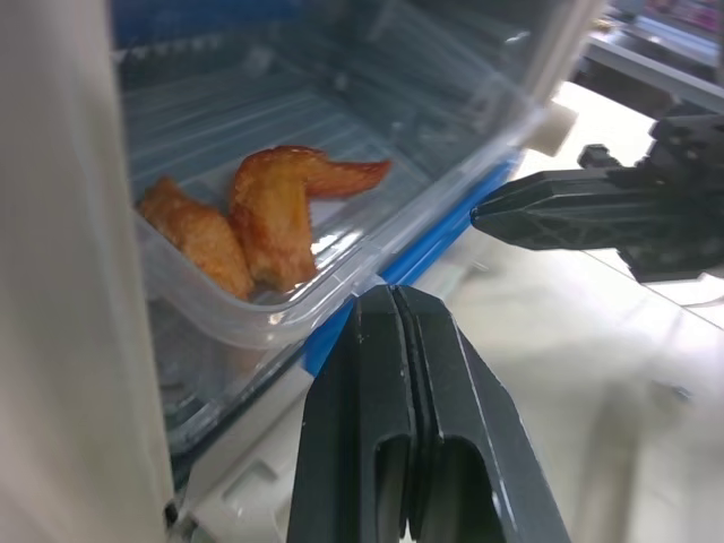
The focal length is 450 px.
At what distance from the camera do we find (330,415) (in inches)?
2.53

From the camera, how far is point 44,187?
5.7 centimetres

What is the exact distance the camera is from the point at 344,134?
0.293m

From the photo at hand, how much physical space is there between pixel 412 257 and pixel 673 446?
162mm

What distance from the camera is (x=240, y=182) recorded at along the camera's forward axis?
0.205 metres

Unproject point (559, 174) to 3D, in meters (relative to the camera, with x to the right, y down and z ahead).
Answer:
(0.087, -0.044, 0.196)

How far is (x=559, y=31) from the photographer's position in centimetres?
22.8

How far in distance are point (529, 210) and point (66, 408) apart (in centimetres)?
18.0

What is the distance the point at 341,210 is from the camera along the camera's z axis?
0.246 meters

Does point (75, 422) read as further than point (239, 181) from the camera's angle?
No

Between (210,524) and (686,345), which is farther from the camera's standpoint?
(686,345)

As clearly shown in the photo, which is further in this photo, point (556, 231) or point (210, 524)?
point (556, 231)

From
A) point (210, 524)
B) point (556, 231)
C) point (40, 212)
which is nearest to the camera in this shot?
point (40, 212)

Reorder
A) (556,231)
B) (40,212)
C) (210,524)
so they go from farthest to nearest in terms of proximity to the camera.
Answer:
(556,231) > (210,524) > (40,212)

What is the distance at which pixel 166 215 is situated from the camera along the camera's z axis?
7.31 inches

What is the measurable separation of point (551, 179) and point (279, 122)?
0.551ft

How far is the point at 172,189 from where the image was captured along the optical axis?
19.7 cm

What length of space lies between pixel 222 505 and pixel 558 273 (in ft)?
0.774

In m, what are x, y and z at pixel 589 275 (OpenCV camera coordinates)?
(0.153, 0.001, 0.297)

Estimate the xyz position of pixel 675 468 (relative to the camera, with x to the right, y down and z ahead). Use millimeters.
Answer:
(149, 93, 208)

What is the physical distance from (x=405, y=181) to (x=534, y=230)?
0.325 feet

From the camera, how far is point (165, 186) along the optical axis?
0.651 ft

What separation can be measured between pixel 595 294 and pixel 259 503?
0.771ft
